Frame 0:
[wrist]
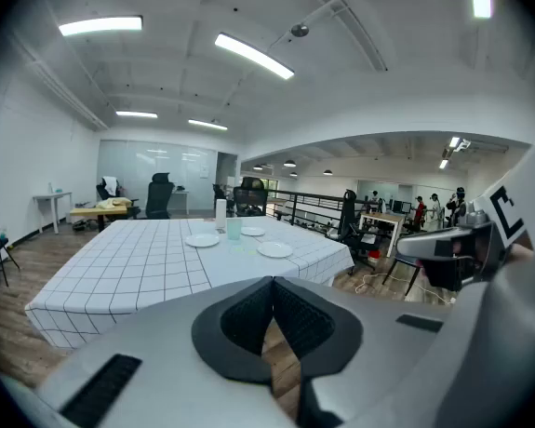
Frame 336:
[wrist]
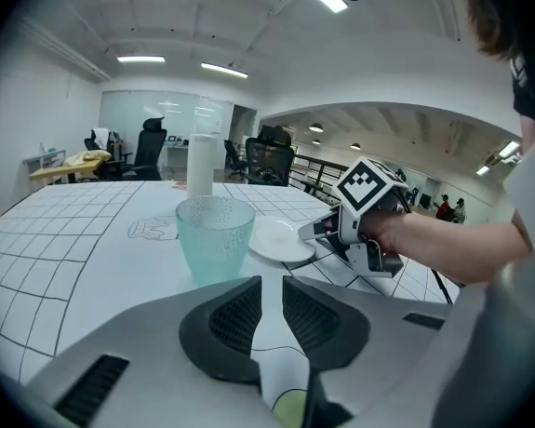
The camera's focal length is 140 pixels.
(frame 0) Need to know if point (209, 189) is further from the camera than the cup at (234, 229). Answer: Yes.
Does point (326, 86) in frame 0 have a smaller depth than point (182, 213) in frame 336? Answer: No.
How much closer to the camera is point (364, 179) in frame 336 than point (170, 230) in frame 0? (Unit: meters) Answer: 0.53
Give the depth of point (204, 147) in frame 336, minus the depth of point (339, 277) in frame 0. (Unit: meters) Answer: -1.36
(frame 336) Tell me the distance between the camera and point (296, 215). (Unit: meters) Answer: 0.42
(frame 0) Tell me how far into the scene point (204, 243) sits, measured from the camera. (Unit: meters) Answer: 0.61
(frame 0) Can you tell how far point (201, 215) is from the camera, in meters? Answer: 4.41
